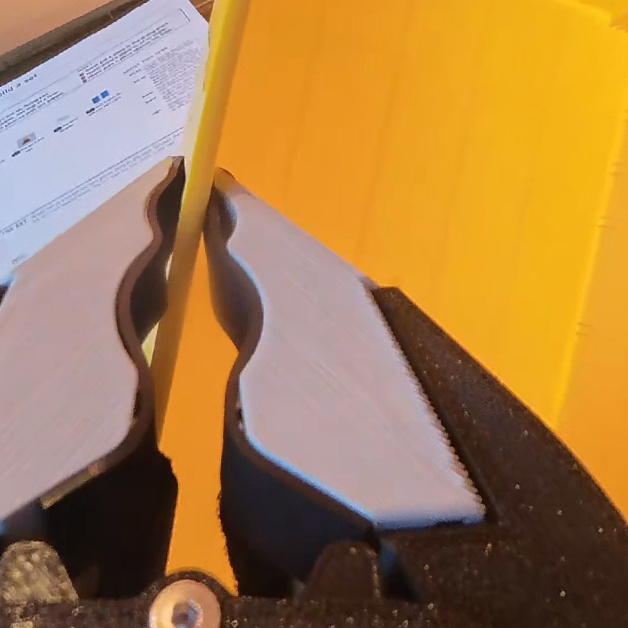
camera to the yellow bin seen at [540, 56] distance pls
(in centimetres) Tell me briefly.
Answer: The yellow bin seen at [540, 56] sits about 25 cm away.
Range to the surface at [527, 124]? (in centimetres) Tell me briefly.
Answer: Estimated at 25 cm.
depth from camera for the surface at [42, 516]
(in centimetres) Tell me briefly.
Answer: 6 cm from the camera.
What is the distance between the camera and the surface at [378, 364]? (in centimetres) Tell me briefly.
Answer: 9 cm.
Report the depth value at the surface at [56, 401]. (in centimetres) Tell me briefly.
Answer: Depth: 7 cm.
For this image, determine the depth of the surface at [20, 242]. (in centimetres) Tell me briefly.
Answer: Somewhere near 46 cm.
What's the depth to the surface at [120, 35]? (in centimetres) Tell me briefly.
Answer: Approximately 56 cm.
